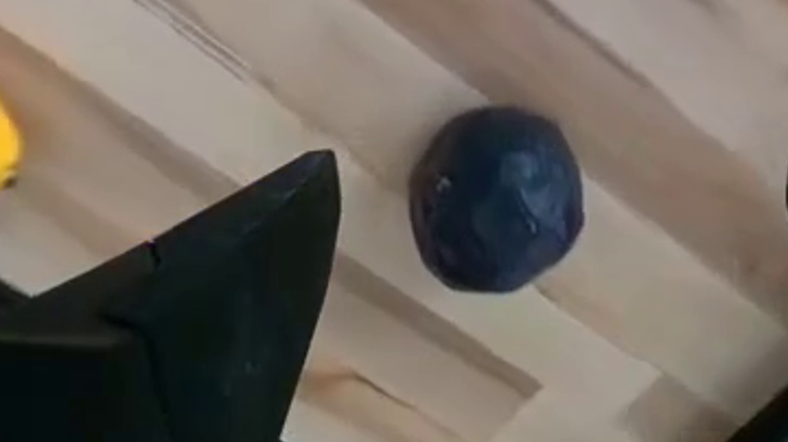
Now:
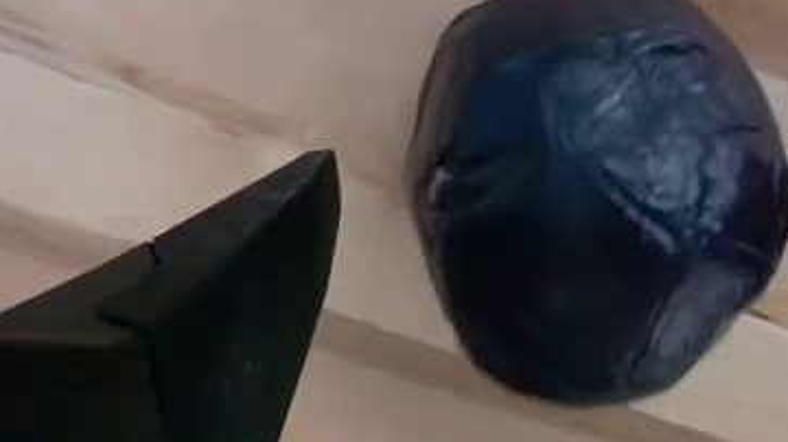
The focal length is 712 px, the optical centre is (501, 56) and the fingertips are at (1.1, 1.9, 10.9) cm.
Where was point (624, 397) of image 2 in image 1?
[498, 289]
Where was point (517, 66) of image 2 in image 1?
[491, 147]
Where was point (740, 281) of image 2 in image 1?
[550, 244]
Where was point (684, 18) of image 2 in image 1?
[560, 142]
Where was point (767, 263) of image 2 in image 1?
[561, 241]
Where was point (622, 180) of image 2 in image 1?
[523, 200]
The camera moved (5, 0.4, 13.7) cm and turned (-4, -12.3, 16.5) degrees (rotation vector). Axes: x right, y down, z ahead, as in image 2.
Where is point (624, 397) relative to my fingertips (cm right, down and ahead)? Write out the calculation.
Match in image 1: (498, 289)
Lens distortion: small
Without the rotation = (498, 289) rotated by (4, 12.3, -16.5) degrees = (710, 211)
Disparity in y = 211 - 397 = -186 px
Pixels from centre = 211 - 56 = 155 px
Depth = (focal length * move down - pixels from centre * move ahead) / disparity = (712 * 0.4 - 155 * 13.7) / (-186) = (284.8 - 2123.5) / (-186) = -1838.7 / (-186) = 9.9 cm
Right of the camera = (x - centre x) * depth / focal length = (624 - 501) * 9.9 / 712 = 1.7 cm
Down from the camera = (y - centre y) * depth / focal length = (397 - 56) * 9.9 / 712 = 4.7 cm
Offset = (right, down, depth) - fingertips = (1.7, 4.7, 9.9) - (1.1, 1.9, 10.9) = (0.6, 2.8, -1.0) cm
Between the fingers? no
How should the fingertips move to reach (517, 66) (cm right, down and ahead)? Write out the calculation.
Match in image 1: (491, 147)
Lens distortion: small
Without the rotation = (491, 147) rotated by (4, 12.3, -16.5) degrees = (663, 76)
Disparity in x = 663 - 517 = 146 px
Pixels from centre = 663 - 501 = 162 px
Depth = (focal length * move right - pixels from centre * move ahead) / disparity = (712 * 5 - 162 * 13.7) / 146 = (3560 - 2219.4) / 146 = 1340.6 / 146 = 9.2 cm
Right of the camera = (x - centre x) * depth / focal length = (517 - 501) * 9.2 / 712 = 0.2 cm
Down from the camera = (y - centre y) * depth / focal length = (66 - 56) * 9.2 / 712 = 0.1 cm
Offset = (right, down, depth) - fingertips = (0.2, 0.1, 9.2) - (1.1, 1.9, 10.9) = (-0.9, -1.8, -1.7) cm
Between the fingers? no
